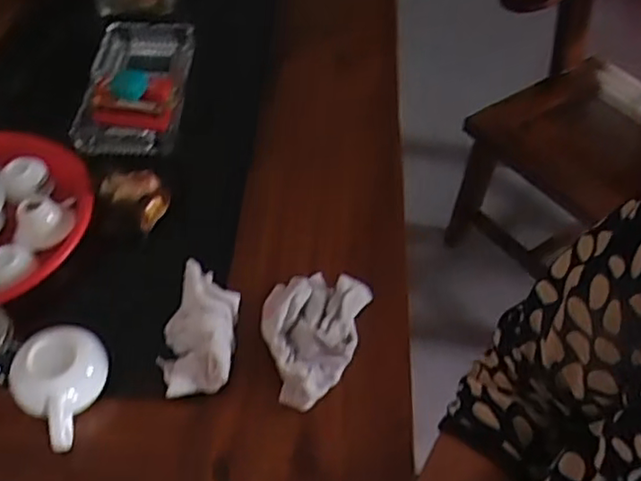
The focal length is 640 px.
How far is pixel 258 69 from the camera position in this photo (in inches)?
50.75

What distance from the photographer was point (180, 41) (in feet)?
2.981

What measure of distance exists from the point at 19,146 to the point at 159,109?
165 mm

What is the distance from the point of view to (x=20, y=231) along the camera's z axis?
0.659 meters

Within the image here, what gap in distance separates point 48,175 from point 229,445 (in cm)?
37.9

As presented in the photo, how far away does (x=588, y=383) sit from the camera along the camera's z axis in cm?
32.0

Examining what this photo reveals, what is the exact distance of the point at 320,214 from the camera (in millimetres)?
804

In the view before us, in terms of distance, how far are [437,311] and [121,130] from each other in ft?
3.038

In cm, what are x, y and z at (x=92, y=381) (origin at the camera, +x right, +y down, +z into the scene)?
(-19.9, 12.3, 55.8)

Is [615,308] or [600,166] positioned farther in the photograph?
[600,166]

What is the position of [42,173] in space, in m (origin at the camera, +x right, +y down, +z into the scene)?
(-0.310, -0.075, 0.713)

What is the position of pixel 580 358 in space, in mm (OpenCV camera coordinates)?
(134, 61, 329)

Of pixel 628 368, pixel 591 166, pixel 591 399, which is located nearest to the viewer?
pixel 628 368

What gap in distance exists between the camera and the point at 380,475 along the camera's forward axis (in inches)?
21.84

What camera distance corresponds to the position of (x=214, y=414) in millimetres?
563

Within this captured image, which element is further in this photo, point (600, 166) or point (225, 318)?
point (600, 166)

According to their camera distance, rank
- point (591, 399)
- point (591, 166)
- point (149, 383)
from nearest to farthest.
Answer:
1. point (591, 399)
2. point (149, 383)
3. point (591, 166)

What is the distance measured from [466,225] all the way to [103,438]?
111.1cm

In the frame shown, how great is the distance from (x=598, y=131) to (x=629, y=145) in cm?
7.2

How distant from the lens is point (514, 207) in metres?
1.793

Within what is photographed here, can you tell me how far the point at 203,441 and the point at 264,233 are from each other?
309mm

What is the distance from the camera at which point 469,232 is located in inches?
59.95

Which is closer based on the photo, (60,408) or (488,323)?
(60,408)
